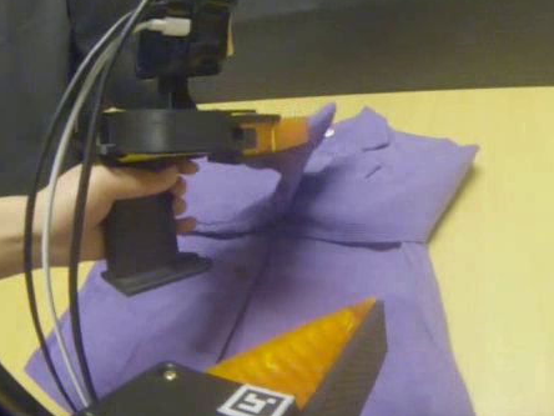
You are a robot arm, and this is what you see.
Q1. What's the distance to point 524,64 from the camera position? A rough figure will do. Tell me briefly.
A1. Depth: 49 centimeters.

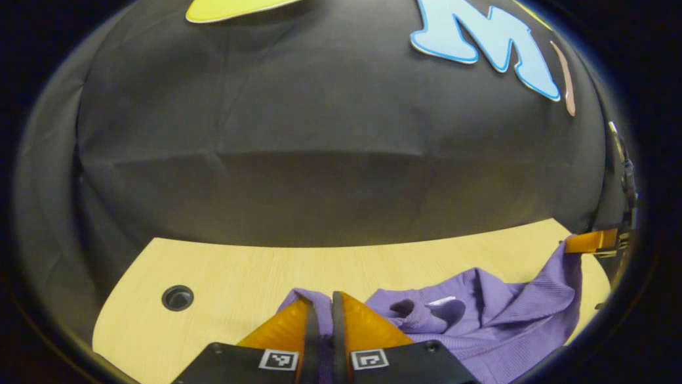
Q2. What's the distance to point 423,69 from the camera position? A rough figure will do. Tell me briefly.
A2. Depth: 25 centimeters.

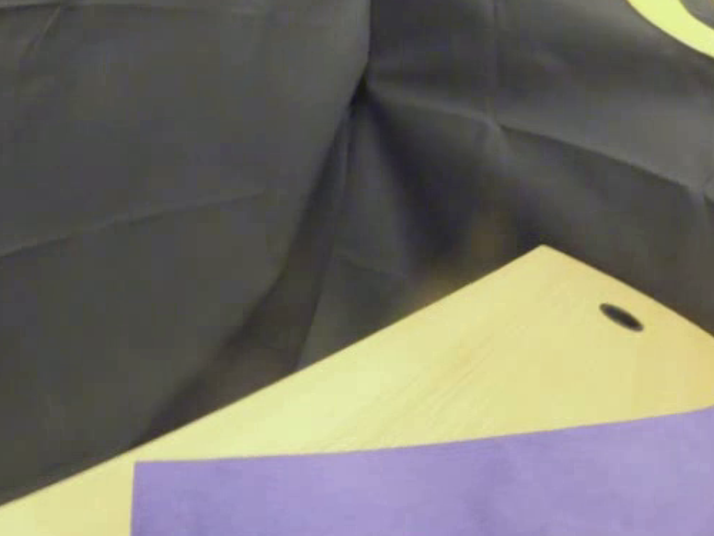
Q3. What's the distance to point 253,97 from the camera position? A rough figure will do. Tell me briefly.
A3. Depth: 77 centimeters.

